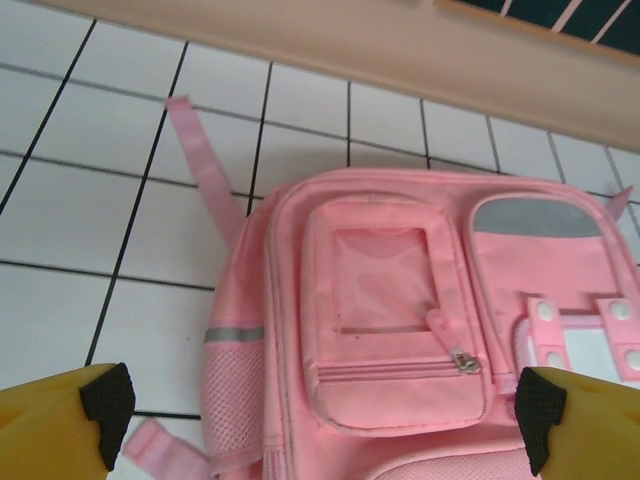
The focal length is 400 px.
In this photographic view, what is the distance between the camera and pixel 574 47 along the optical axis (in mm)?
482

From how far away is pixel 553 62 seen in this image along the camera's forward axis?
49.9cm

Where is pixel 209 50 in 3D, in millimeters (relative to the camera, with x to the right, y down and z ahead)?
(-128, -226, 464)

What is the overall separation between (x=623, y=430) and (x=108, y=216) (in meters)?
0.366

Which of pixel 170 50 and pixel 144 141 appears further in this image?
pixel 170 50

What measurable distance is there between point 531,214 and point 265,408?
0.784ft

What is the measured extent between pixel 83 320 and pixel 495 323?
0.298m

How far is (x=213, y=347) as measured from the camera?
262 millimetres

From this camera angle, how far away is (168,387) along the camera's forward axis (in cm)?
29.4

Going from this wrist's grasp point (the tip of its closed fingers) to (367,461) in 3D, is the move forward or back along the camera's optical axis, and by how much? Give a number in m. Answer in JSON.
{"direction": "forward", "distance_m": 0.123}

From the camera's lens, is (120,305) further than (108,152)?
No

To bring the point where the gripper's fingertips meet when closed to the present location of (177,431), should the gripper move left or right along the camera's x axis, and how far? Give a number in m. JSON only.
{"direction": "left", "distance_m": 0.103}

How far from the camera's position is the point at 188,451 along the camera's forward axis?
27.8cm

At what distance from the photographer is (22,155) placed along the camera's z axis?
1.139 ft

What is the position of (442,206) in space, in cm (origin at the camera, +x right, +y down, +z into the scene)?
(9.4, -2.7, 29.9)

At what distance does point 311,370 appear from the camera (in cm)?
23.3

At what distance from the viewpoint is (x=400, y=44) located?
0.481 metres

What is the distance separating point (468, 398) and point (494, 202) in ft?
0.487

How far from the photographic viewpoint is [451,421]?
0.736ft

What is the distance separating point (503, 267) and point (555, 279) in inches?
1.60

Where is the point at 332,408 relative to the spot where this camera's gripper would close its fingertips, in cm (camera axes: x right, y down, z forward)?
(0.7, 6.0, 12.9)

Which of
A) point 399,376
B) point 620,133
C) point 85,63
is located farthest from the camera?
point 620,133

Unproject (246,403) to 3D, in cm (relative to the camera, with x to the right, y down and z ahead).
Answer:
(-4.6, 10.3, 25.3)

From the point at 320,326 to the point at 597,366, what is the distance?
0.600 feet

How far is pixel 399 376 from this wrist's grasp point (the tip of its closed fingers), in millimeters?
157

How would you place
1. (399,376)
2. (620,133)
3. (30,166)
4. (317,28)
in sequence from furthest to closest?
1. (620,133)
2. (317,28)
3. (30,166)
4. (399,376)
